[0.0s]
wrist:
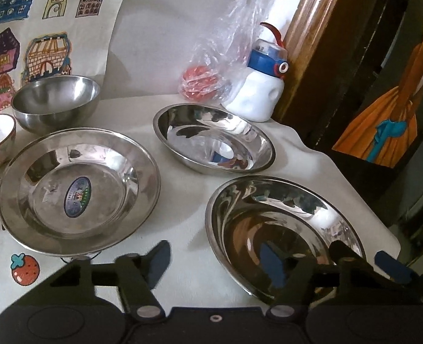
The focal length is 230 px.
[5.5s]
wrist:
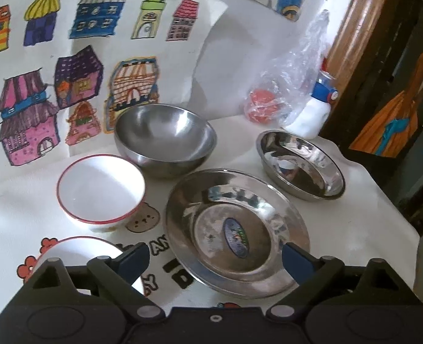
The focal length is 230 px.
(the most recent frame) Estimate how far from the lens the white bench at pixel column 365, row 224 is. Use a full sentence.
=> In camera coordinates, the white bench at pixel column 365, row 224 has a depth of 32 centimeters.
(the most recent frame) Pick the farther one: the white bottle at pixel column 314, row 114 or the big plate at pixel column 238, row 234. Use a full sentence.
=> Measured from the camera, the farther of the white bottle at pixel column 314, row 114 and the big plate at pixel column 238, row 234 is the white bottle.
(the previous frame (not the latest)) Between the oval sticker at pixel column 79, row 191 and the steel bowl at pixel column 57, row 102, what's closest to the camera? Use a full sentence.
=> Between the oval sticker at pixel column 79, row 191 and the steel bowl at pixel column 57, row 102, the one that comes first in depth is the oval sticker.
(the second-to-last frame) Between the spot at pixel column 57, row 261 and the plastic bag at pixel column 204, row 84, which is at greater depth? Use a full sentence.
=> Of the spot at pixel column 57, row 261 and the plastic bag at pixel column 204, row 84, the camera is farther from the plastic bag at pixel column 204, row 84.
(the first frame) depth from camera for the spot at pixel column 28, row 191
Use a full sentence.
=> Judging by eye, the spot at pixel column 28, row 191 is 17 centimeters from the camera.
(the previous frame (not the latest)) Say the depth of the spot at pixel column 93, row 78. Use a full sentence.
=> The spot at pixel column 93, row 78 appears at a camera distance of 31 centimeters.
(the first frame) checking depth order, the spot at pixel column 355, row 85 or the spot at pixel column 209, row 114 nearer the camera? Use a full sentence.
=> Between the spot at pixel column 355, row 85 and the spot at pixel column 209, row 114, the lens is nearest to the spot at pixel column 209, row 114.
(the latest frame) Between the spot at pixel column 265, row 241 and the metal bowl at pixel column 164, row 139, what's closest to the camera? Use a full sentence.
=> Measured from the camera, the closer of the spot at pixel column 265, row 241 and the metal bowl at pixel column 164, row 139 is the spot at pixel column 265, row 241.
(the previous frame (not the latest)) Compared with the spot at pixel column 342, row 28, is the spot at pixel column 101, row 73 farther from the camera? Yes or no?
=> No.
